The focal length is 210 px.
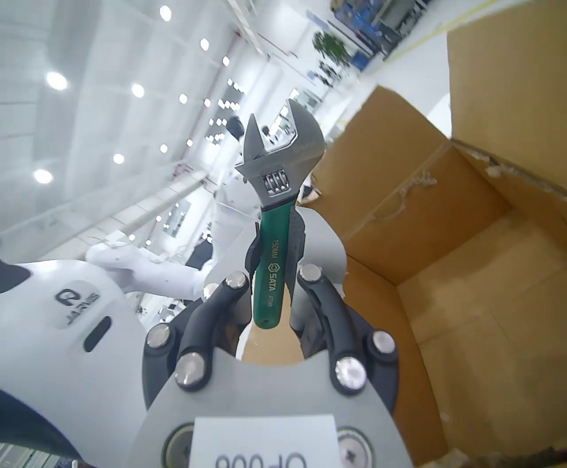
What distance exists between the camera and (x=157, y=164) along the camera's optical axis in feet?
18.162

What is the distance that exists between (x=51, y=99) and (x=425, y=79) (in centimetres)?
455.3

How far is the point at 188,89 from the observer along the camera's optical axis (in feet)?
16.438

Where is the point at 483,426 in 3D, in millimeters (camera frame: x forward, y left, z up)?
(190, -219, -208)

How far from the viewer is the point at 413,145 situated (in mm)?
260

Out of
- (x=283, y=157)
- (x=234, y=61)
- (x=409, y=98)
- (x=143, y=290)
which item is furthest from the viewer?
(x=234, y=61)

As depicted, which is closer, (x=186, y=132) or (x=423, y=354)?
(x=423, y=354)

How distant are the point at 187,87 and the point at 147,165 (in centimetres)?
211.5

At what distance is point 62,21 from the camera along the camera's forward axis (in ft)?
6.955

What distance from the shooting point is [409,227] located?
30.6cm

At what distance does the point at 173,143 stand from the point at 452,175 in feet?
21.507

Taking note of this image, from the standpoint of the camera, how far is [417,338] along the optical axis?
0.312 meters

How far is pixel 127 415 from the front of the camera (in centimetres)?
32.9

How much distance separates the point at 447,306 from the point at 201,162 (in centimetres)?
740.4

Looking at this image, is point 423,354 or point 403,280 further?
point 403,280

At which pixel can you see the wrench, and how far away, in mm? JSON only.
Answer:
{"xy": [270, 270], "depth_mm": 125}

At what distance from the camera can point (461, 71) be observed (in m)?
0.194

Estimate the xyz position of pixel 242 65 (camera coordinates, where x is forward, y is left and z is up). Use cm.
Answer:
(580.9, 92.5, 458.3)
